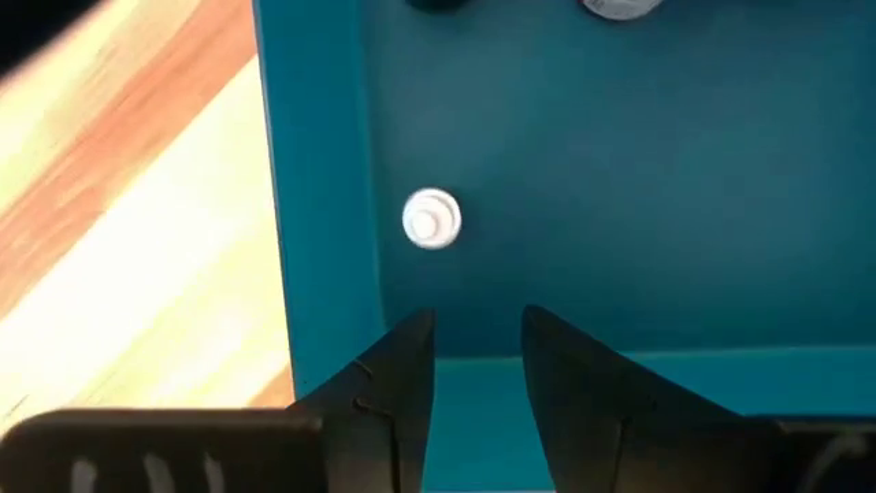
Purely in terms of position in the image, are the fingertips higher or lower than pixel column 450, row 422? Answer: higher
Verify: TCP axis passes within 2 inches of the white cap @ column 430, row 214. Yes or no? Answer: yes
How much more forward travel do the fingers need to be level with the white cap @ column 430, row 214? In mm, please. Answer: around 29 millimetres
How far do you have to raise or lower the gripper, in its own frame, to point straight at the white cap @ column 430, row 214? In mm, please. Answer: up 21 millimetres
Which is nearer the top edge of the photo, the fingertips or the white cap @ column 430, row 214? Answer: the white cap @ column 430, row 214
